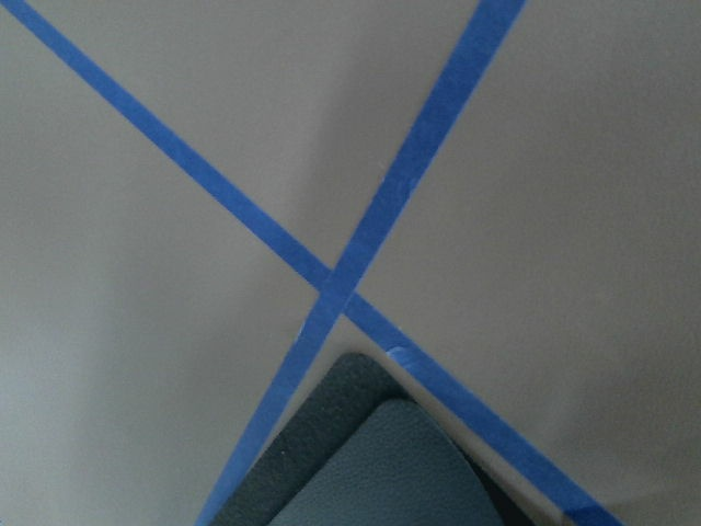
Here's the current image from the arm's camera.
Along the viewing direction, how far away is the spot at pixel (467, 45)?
12.7 cm
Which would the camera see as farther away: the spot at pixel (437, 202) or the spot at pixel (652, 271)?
the spot at pixel (437, 202)
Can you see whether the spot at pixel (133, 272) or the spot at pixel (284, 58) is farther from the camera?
the spot at pixel (133, 272)
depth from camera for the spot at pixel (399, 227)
15.0 cm
